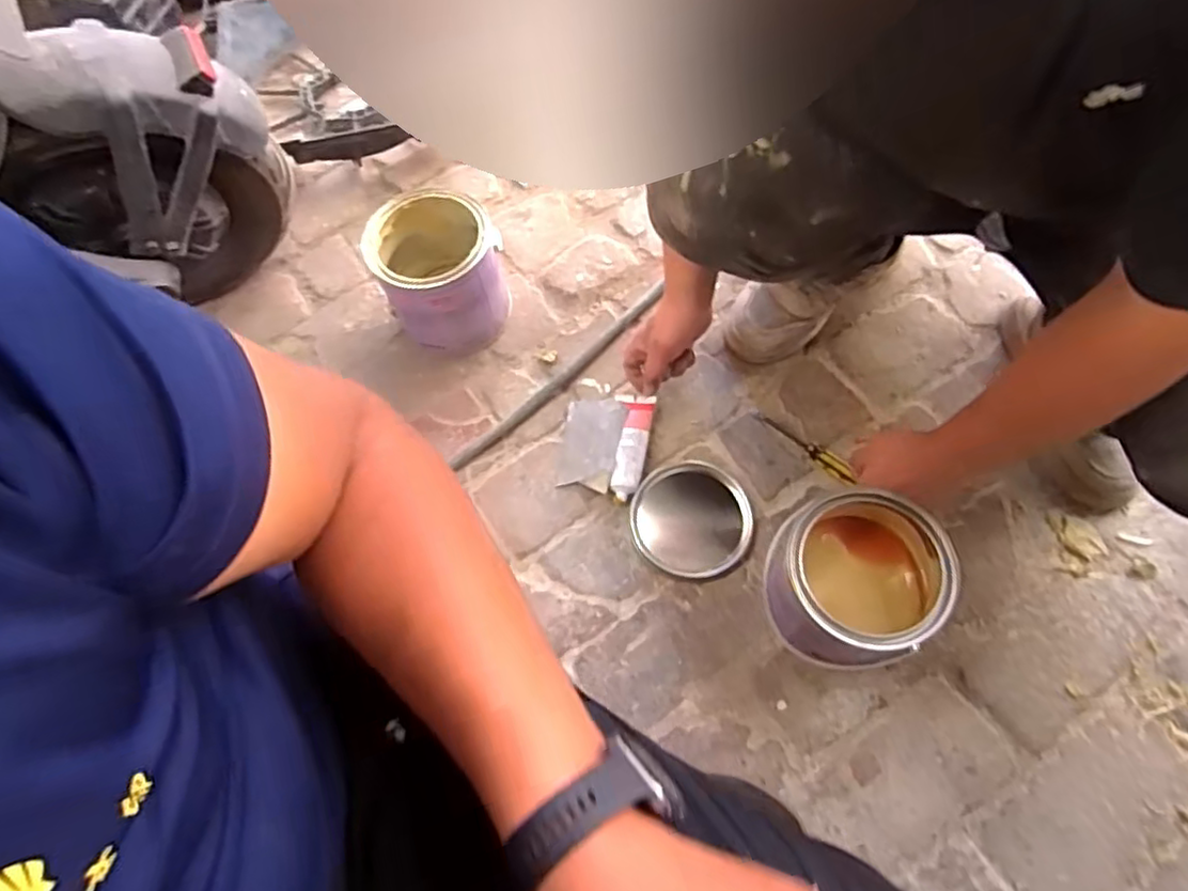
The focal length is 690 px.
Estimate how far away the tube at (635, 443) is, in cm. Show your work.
Edges: (637, 397), (625, 502)
Physical size ~ 13.4 cm
Apparent size = sqrt((637 - 625)**2 + (502 - 397)**2) = 106 px
Distance = focal length * physical size / apparent size = 690 * 13.4 / 106 = 87.2 cm
